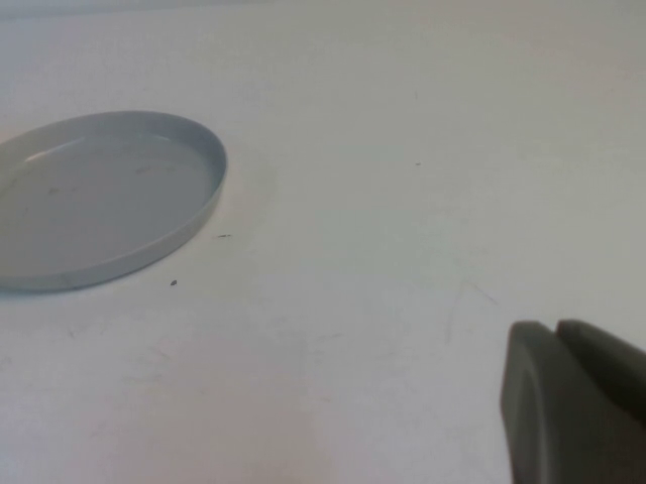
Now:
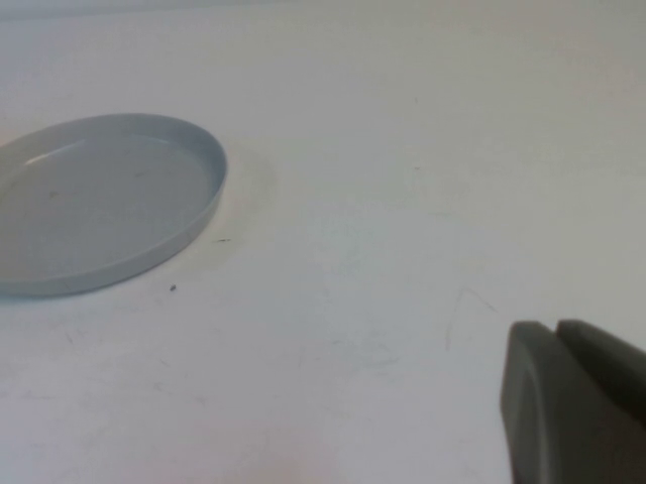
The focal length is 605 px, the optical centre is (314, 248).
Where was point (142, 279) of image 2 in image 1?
[142, 274]
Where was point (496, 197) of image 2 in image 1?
[496, 194]
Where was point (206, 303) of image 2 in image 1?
[205, 297]
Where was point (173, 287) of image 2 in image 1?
[173, 282]
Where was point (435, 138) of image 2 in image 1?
[435, 136]
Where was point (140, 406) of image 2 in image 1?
[139, 399]
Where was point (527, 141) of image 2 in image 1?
[527, 140]
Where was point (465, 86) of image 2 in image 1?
[466, 85]
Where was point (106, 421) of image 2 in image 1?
[104, 414]
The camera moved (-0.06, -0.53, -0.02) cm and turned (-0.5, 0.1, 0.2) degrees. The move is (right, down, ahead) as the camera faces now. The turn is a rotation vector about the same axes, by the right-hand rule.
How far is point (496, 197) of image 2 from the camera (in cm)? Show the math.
In image 1: (496, 194)
Lens distortion: small
Corrected for the turn = (496, 194) rotated by (0.5, -0.1, -0.2) degrees = (495, 188)
Shift in y = 188 - 197 = -9 px, too small to triangulate
Depth ~ 38.7 cm
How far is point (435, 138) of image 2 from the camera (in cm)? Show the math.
In image 1: (435, 136)
Lens distortion: small
Corrected for the turn = (435, 136) rotated by (0.5, -0.1, -0.2) degrees = (434, 130)
Shift in y = 130 - 138 = -8 px, too small to triangulate
Depth ~ 44.6 cm
